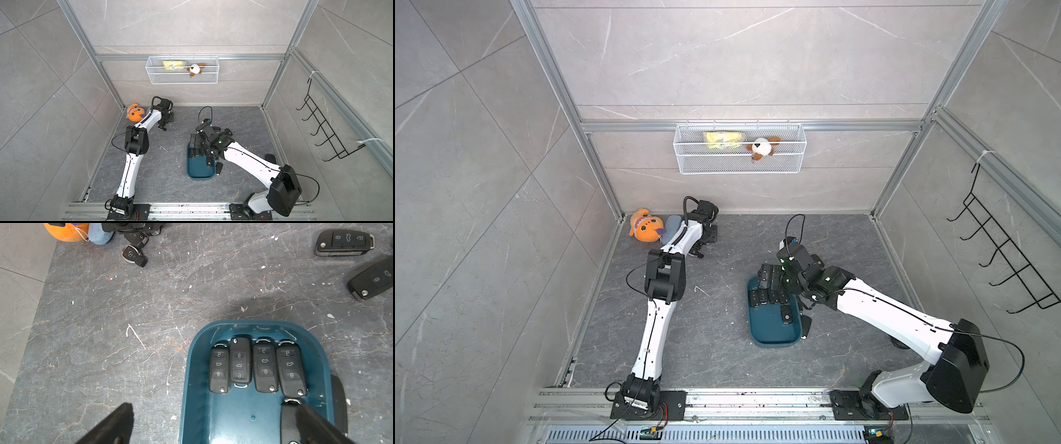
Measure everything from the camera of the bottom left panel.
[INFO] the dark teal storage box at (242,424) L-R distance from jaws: Right: 4 cm.
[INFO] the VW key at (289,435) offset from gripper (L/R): Right: 9 cm.
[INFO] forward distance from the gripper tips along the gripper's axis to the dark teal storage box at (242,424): 9 cm.
